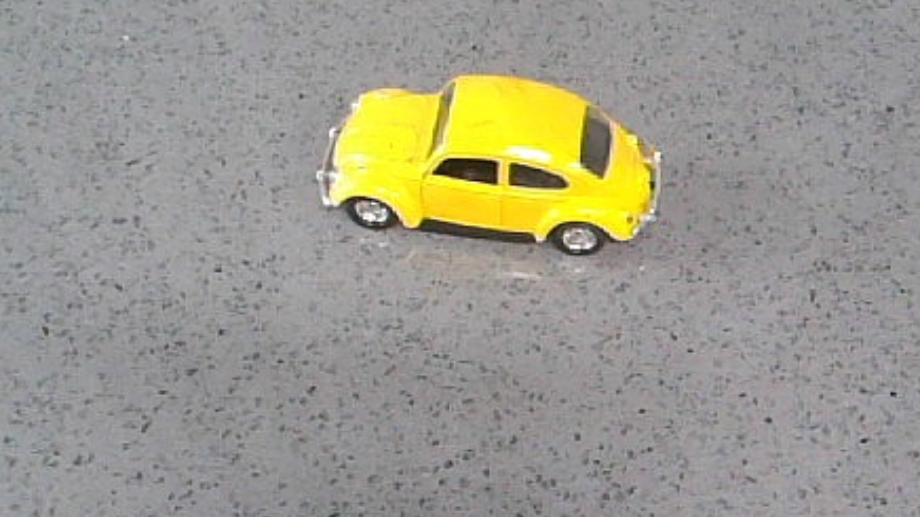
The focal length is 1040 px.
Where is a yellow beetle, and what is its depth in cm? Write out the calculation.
Location: (490, 155)
Edges: (332, 138), (659, 180)
Span in pixels = sqrt((659 - 332)^2 + (180 - 138)^2) = 330 px
Actual span ≈ 10.8 cm
Distance = focal length * actual span / span in pixels = 1040 * 10.8 / 330 = 34.0 cm
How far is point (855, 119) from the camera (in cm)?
37.6
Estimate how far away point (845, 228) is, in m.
0.351
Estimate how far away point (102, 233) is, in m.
0.342
